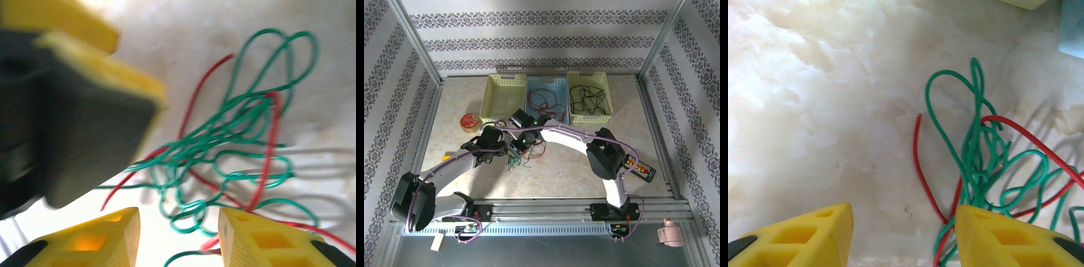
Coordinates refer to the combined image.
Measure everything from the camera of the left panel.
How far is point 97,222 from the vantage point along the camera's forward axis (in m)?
0.08

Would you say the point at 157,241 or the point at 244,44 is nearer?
the point at 244,44

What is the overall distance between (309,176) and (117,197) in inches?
5.98

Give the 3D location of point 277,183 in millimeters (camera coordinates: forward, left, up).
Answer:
(155, -71, -34)

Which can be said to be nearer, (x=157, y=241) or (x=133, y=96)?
(x=133, y=96)

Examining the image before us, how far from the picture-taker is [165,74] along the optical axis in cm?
17.5

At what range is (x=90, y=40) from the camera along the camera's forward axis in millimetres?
117

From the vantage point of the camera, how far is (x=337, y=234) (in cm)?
14.6

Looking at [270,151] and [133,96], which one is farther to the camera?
[270,151]

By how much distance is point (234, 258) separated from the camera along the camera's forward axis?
7.2 centimetres

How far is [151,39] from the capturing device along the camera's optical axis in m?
0.18

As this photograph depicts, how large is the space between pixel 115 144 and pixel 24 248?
0.127 feet

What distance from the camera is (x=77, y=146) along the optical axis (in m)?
0.06

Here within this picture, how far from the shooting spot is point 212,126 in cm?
16.6

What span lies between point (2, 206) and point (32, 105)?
0.05 meters

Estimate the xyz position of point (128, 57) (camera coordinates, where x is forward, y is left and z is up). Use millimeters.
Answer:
(184, 42, 66)

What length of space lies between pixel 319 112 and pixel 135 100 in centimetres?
13.5
